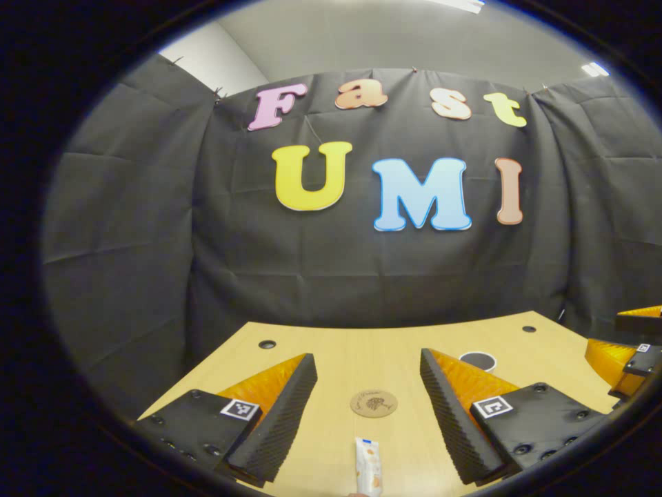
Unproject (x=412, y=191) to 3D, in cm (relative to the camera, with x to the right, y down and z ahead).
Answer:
(29.4, -24.1, 74.4)

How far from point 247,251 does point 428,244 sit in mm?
708

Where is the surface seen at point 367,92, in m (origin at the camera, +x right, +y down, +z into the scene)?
(0.128, -0.818, 0.768)

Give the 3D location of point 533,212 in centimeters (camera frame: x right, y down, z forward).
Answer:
(81.6, -18.2, 60.7)

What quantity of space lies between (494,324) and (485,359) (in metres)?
0.375

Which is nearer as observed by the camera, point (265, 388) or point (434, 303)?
point (265, 388)

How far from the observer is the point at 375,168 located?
77.7 cm

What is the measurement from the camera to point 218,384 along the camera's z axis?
0.369 meters

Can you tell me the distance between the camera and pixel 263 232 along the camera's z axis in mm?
854

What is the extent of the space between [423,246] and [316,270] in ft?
1.342

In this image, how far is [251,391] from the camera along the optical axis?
3.49 inches

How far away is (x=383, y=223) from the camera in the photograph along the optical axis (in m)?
0.782

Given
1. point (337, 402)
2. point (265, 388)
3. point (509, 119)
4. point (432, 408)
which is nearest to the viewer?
point (265, 388)

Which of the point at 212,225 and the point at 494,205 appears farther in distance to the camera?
the point at 212,225

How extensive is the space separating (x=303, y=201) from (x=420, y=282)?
0.569 meters

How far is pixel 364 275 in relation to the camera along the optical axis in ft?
2.621

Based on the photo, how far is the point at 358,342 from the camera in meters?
0.594

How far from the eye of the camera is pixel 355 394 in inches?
14.28

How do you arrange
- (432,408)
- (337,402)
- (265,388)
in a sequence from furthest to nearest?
1. (337,402)
2. (432,408)
3. (265,388)

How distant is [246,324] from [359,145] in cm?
87.5

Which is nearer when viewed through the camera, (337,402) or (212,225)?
(337,402)

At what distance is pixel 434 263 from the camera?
743 mm

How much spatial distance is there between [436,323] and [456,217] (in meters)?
0.476
